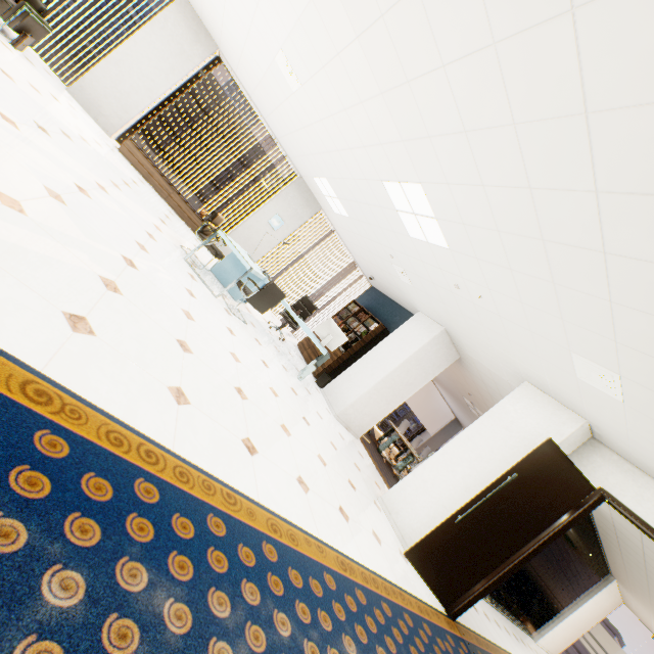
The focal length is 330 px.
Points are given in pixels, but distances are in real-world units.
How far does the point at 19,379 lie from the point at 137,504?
0.70m

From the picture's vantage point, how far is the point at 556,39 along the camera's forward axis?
172 centimetres

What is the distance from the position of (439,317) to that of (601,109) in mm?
5104

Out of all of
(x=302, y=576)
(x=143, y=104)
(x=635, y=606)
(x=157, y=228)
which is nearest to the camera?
(x=302, y=576)

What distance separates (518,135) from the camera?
230 centimetres

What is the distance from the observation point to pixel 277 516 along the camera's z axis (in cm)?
228

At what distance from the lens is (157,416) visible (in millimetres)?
1937

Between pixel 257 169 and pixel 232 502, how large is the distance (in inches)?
2566

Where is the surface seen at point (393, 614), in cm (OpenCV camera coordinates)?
(57, 246, 279)

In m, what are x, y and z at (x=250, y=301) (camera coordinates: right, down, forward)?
(-1.26, -0.42, 5.43)

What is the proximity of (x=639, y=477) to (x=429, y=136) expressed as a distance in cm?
471

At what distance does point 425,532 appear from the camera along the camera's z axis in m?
4.51

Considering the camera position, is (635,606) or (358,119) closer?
(358,119)

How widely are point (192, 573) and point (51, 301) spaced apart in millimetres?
1598

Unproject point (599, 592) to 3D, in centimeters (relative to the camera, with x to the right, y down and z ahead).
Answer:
(801, 780, 962)

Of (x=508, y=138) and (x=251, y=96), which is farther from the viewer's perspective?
(x=251, y=96)

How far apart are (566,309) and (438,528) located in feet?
10.3

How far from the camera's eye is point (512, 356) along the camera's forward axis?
16.3 ft

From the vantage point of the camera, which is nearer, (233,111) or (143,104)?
(143,104)

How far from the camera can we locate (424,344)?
22.8 ft

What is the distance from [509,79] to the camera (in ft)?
6.82

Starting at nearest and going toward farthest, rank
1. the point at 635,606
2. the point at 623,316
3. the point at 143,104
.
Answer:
the point at 623,316, the point at 143,104, the point at 635,606

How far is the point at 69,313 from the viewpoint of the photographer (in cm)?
190
